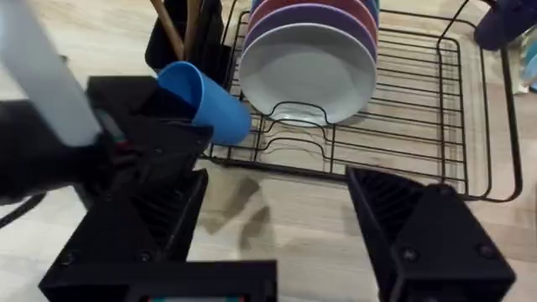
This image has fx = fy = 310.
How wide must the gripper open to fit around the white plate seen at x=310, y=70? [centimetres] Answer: 17.0
